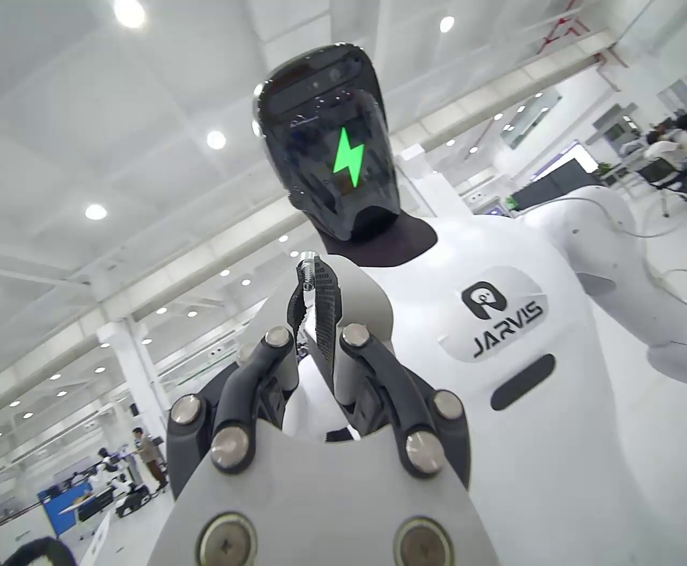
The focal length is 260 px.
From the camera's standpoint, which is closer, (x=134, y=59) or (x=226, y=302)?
(x=134, y=59)

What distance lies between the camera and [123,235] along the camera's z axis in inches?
165.48

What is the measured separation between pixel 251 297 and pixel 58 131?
4.599m

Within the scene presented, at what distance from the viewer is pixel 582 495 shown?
0.191 metres

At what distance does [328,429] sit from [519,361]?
208 mm

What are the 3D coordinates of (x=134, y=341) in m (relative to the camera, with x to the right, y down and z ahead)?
(-3.798, 1.310, 4.987)

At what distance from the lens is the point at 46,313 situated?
4494mm

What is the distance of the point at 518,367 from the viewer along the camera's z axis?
198 millimetres

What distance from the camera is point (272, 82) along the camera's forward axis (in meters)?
0.255

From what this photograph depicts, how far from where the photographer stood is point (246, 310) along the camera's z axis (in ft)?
21.829

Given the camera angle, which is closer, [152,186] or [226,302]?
[152,186]

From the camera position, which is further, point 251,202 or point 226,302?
point 226,302

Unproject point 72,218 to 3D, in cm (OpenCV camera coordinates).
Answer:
(-366.9, -81.6, 354.7)

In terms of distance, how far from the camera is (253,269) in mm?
5905

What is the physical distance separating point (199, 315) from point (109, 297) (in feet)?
6.158

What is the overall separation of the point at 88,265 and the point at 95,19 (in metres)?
3.652

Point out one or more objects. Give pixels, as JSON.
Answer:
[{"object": "small metal spring", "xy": [305, 267]}]

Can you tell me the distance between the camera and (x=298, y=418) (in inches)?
11.37
